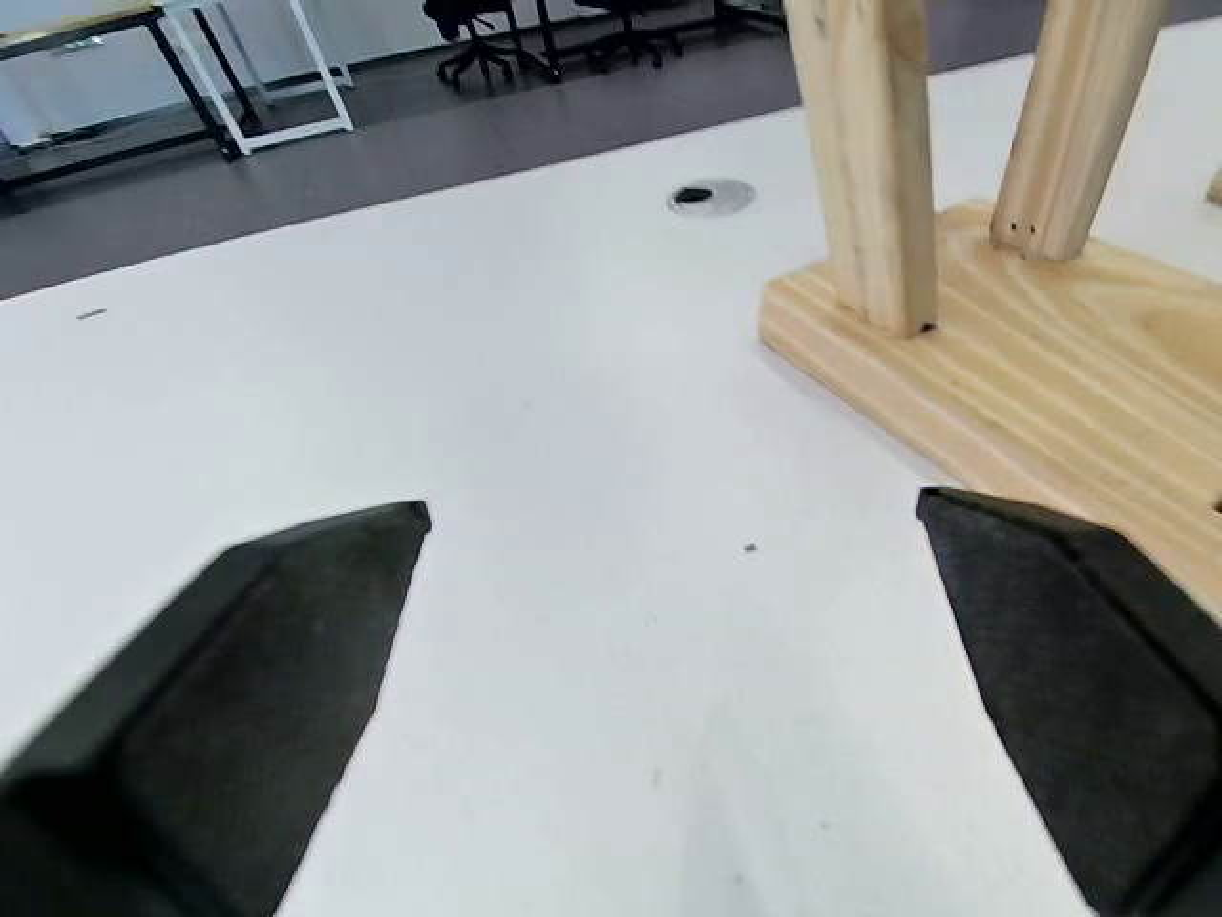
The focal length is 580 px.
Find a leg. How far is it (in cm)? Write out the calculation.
Location: (1096, 42)
Opposite edges: (1024, 103), (1122, 136)
Span in the image = sqrt((1122 - 1024)^2 + (136 - 103)^2) = 103 px
True span ≈ 3.8 cm
Distance = focal length * true span / span in the image = 580 * 3.8 / 103 = 21.4 cm
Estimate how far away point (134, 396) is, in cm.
31.6
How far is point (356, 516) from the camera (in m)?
0.084
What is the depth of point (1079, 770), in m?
0.063
